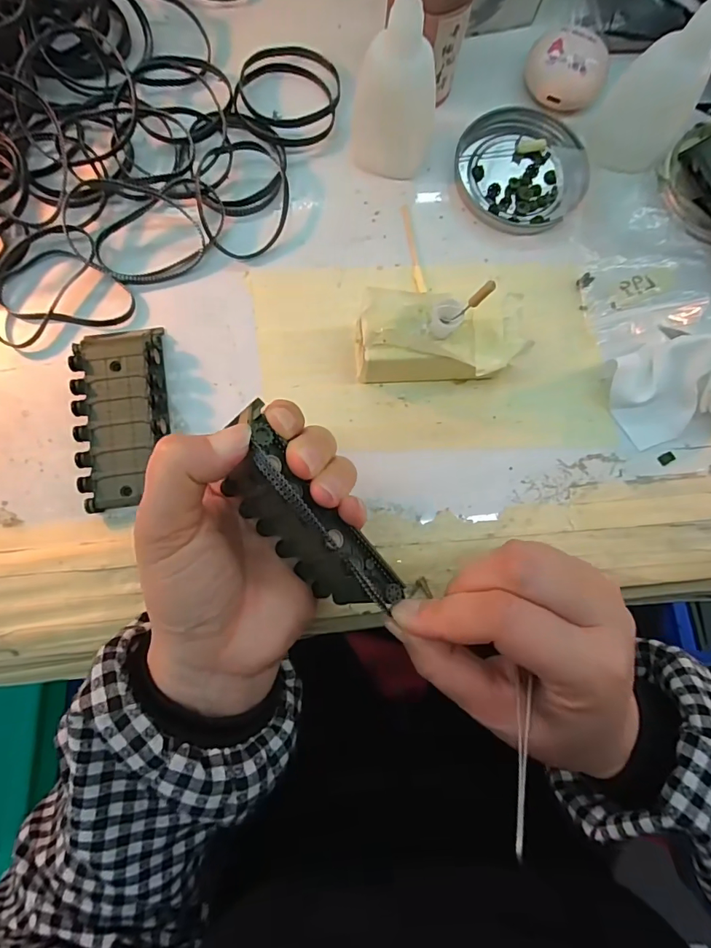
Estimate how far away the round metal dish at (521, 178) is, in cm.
28.2
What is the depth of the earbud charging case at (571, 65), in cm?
28.2
